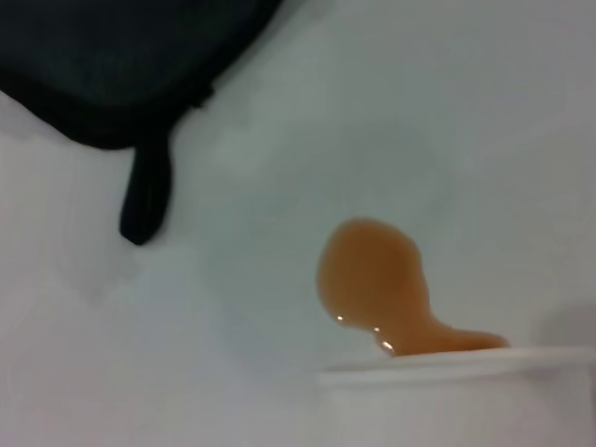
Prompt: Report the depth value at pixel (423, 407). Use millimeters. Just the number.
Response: 206

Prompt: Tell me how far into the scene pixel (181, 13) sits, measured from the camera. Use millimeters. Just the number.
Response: 250

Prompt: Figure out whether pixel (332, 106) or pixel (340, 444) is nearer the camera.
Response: pixel (340, 444)

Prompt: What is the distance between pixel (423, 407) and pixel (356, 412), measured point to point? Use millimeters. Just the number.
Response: 22

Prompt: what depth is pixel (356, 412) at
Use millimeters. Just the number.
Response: 211

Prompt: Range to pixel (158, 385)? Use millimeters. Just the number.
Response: 225

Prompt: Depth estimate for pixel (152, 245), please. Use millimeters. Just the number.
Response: 240

